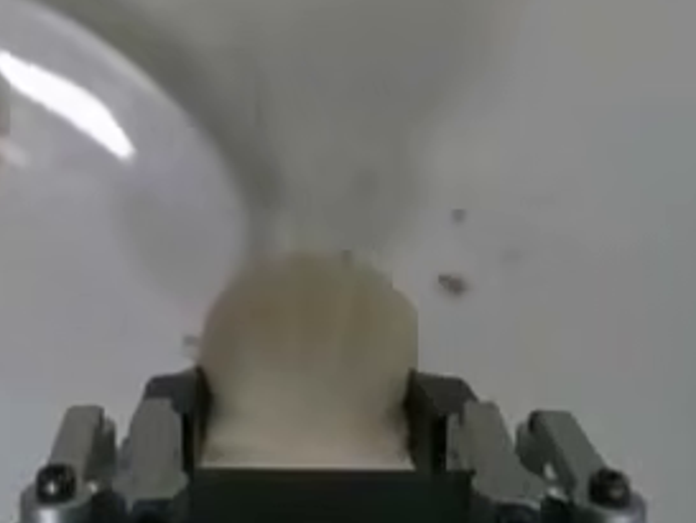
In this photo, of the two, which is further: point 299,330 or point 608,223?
point 608,223

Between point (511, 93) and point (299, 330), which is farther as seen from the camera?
point (511, 93)

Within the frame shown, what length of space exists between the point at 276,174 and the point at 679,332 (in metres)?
0.221

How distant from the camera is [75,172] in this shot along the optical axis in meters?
0.317

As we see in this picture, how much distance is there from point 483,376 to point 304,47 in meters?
0.170

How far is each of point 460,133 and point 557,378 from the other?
125 mm

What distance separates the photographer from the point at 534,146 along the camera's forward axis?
0.407 m

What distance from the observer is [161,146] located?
335 mm

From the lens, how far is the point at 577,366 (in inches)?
16.37

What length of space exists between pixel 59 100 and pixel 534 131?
0.223 m

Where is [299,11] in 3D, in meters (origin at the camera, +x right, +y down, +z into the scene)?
(-0.022, -0.110, 0.360)

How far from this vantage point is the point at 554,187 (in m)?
0.411

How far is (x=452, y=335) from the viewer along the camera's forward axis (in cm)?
39.1

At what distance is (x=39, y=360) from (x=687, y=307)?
1.021 ft

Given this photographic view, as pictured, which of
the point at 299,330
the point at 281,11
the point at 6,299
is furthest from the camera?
the point at 281,11

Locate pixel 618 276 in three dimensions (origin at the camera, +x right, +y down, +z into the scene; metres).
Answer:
(0.130, 0.006, 0.424)

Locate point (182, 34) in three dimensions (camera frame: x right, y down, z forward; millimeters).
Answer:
(-70, -95, 340)

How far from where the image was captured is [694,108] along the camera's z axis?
43.9cm

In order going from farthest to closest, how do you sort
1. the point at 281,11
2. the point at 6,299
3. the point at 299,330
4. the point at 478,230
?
the point at 478,230 > the point at 281,11 > the point at 6,299 > the point at 299,330

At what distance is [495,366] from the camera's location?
400 millimetres

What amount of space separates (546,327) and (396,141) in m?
0.115

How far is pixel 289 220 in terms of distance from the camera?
0.359m

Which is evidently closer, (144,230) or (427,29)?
(144,230)
